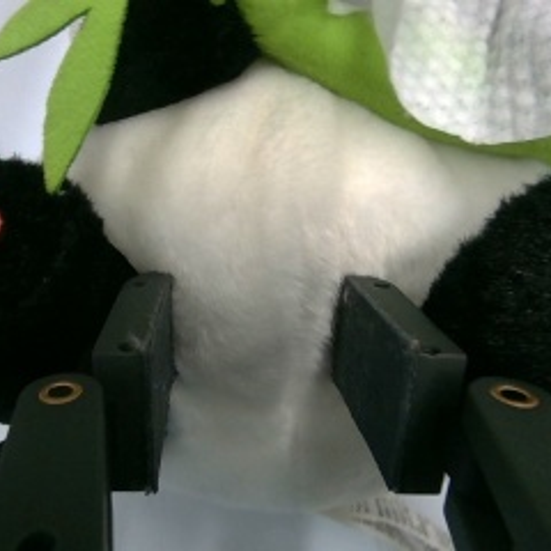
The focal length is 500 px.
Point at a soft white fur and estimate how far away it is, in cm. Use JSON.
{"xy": [262, 191], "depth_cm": 10.3}
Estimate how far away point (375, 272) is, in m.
0.099
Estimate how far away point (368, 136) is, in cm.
12.0
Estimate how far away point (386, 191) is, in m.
0.098
